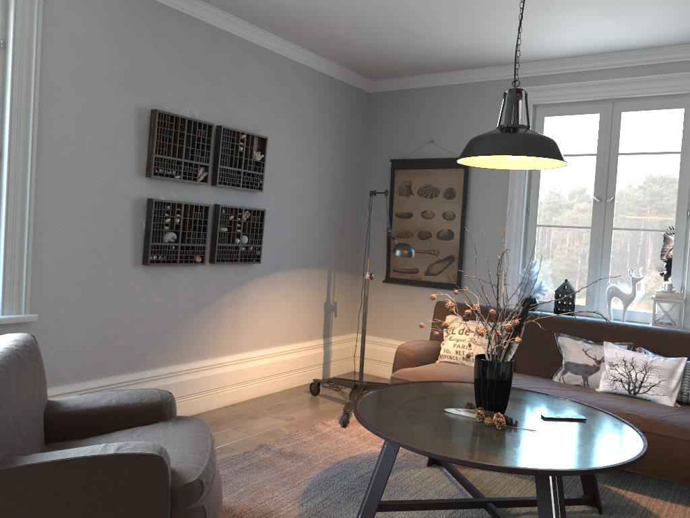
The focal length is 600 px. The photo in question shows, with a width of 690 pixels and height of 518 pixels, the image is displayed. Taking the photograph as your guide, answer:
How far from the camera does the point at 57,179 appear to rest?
3235 mm

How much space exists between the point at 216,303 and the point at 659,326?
10.1 ft

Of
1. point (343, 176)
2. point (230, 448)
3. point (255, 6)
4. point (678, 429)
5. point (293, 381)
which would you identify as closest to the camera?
point (678, 429)

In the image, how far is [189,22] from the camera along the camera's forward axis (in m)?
3.88

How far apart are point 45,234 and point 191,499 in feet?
6.12

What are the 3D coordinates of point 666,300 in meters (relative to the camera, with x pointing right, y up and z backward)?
(2.19, -0.31, -4.07)

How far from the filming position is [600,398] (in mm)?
3433

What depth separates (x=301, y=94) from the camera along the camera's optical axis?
4863 millimetres

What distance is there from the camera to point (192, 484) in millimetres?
2010

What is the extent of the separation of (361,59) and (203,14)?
145cm

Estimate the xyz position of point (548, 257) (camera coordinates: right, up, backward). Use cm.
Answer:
(162, -2, -476)

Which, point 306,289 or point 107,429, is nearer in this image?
point 107,429

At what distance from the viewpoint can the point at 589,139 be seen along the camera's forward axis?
459cm

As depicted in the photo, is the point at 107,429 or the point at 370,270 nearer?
the point at 107,429

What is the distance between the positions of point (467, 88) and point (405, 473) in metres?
3.30

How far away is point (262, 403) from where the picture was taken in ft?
14.6

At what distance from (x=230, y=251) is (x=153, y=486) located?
2462mm

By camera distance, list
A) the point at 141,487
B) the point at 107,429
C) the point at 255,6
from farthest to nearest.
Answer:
the point at 255,6 → the point at 107,429 → the point at 141,487

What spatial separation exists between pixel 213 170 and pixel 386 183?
6.37ft

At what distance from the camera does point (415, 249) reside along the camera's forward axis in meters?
5.34

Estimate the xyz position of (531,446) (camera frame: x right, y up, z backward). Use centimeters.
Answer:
(75, -77, -240)

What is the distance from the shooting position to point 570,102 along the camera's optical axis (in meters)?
4.66

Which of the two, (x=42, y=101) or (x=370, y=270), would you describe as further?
(x=370, y=270)
